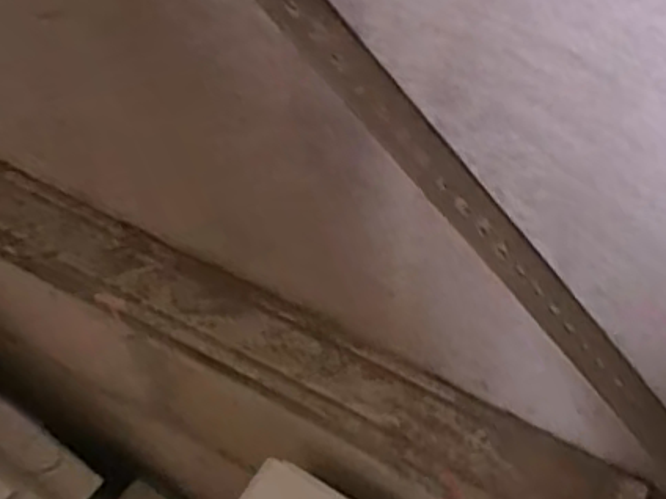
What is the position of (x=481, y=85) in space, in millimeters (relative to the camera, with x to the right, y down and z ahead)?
(79, -87, 473)

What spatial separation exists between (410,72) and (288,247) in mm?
255

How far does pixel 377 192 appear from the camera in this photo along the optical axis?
1.956 ft

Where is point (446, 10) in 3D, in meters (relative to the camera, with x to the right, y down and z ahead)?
(0.056, -0.118, 0.442)

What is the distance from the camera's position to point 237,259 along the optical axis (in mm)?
761

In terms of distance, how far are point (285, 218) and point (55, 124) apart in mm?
223

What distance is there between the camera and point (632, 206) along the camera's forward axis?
1.546ft

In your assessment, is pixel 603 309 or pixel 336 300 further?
pixel 336 300

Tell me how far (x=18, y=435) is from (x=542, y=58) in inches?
31.50

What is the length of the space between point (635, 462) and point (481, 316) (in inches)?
6.19

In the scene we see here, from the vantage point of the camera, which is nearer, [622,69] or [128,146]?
[622,69]

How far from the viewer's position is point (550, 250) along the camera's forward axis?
0.543m

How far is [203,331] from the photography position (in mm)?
770

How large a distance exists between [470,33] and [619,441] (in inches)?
13.75

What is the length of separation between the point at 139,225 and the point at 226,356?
0.477ft

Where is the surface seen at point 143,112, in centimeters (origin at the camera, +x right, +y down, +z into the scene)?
(-14.6, -10.6, 70.7)

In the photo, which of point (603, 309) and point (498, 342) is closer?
point (603, 309)

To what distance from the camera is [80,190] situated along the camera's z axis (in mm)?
818

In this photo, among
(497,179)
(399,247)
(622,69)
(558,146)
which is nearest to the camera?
(622,69)

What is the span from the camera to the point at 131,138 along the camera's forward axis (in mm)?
742

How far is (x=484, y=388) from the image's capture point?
0.706m

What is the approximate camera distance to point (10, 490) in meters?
0.922

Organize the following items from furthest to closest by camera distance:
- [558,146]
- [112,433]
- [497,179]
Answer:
[112,433] → [497,179] → [558,146]
